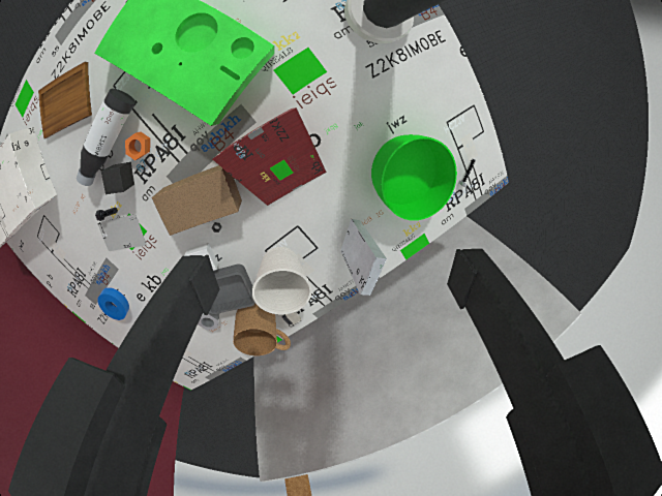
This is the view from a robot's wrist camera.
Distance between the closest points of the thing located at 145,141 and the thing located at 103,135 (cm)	1.5
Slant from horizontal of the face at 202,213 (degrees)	0
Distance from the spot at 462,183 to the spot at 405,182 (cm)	10.4
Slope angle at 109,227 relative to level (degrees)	0
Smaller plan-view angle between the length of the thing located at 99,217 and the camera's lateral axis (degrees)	5
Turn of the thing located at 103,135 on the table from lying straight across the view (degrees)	45
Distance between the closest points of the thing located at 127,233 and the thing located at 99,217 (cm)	0.7
